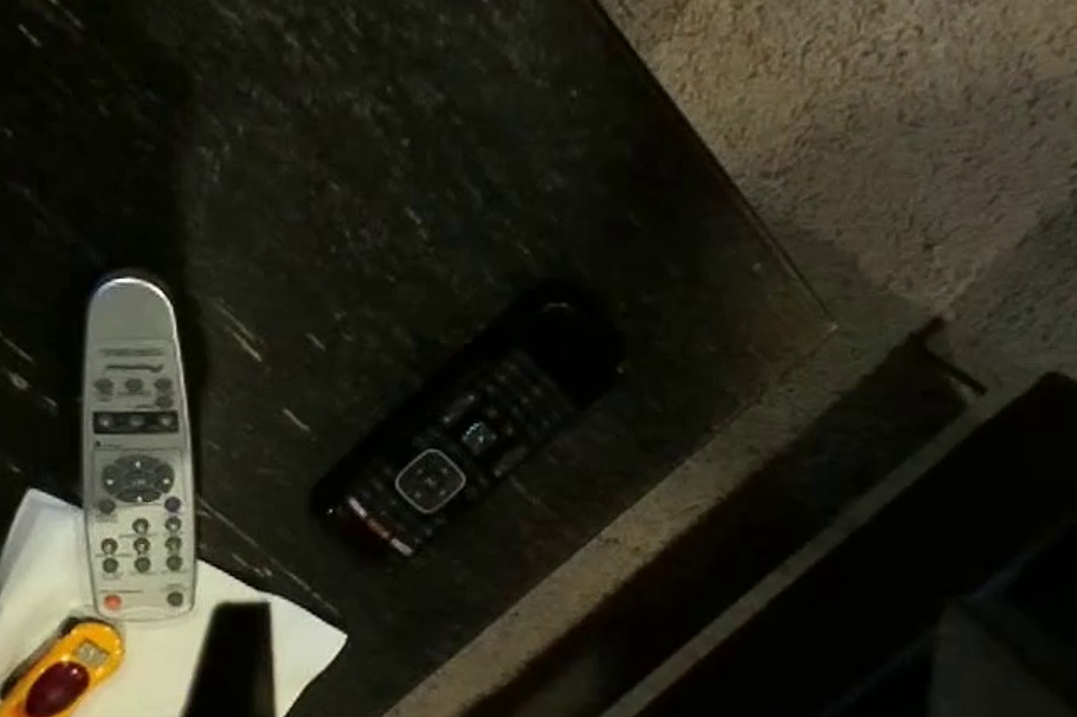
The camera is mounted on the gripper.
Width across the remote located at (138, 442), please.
1.7 inches
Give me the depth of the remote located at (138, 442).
20.3 inches
